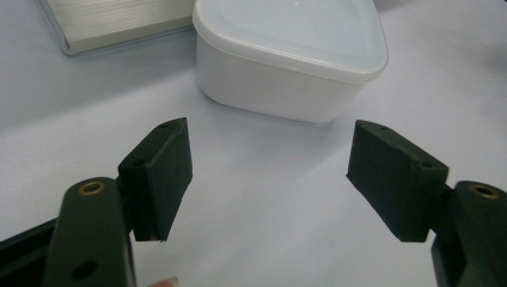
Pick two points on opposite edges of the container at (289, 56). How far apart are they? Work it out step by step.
Physical size ≈ 11.7 cm
Edges: (196, 61), (386, 61)
Size in pixels = 386 - 196 = 190 px
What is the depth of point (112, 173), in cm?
14.6
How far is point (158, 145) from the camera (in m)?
0.082
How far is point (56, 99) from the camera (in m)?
0.161
